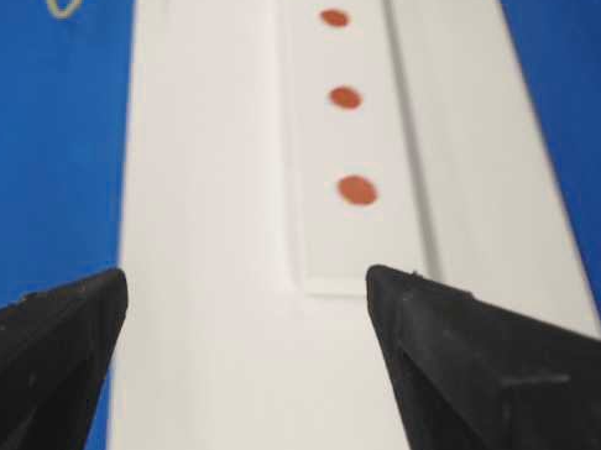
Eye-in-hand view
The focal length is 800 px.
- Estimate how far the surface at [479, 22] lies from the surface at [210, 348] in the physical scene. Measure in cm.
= 25.9
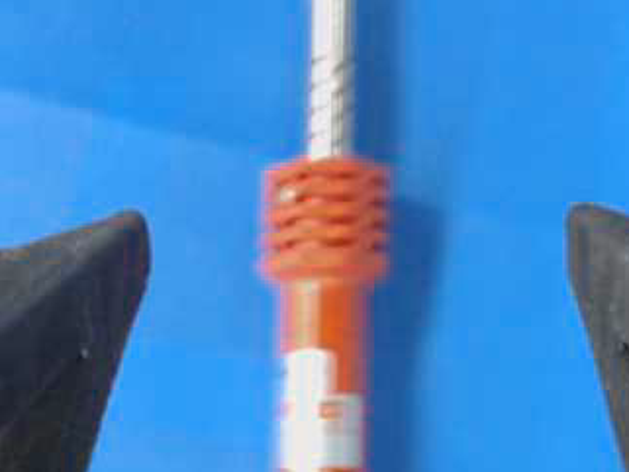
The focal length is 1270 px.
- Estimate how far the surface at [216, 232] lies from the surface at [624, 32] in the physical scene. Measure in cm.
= 9.4
